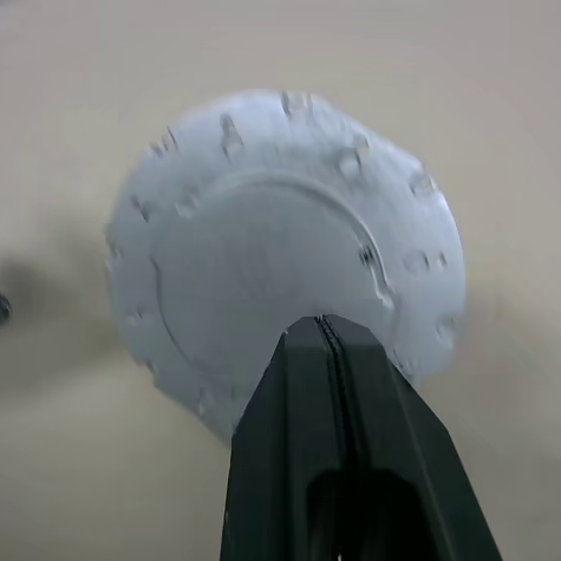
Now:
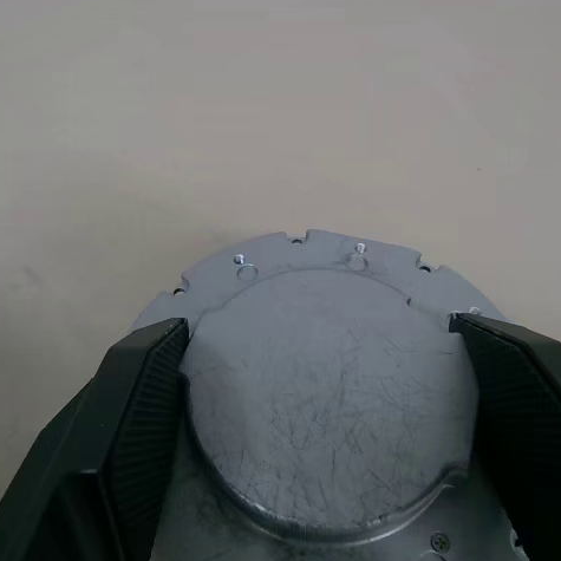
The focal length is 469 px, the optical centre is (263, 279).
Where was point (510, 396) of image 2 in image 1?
on the gripper
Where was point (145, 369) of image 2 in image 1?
on the gripper
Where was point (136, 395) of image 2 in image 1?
on the gripper
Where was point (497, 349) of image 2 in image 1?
on the gripper
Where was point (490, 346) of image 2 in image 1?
on the gripper
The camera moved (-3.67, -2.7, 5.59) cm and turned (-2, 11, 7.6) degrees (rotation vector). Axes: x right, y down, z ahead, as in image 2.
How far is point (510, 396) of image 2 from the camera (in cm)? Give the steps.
In image 1: it moves with the camera, so can't triangulate
Depth by eye ≈ 7.5 cm
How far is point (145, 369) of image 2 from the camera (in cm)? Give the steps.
In image 1: it moves with the camera, so can't triangulate
Depth by eye ≈ 7.3 cm
